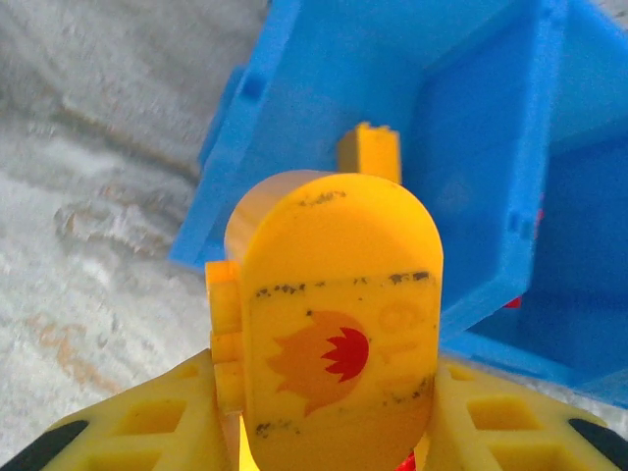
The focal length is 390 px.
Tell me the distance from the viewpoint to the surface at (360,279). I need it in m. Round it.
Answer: Roughly 0.07 m
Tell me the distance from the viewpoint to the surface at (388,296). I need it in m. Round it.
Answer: Roughly 0.08 m
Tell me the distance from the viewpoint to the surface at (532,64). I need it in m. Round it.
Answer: Roughly 0.22 m
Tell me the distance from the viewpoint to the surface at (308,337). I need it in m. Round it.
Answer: Roughly 0.07 m
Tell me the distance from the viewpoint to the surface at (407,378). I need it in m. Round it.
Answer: Roughly 0.08 m
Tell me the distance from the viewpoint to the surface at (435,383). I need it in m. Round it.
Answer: Roughly 0.08 m
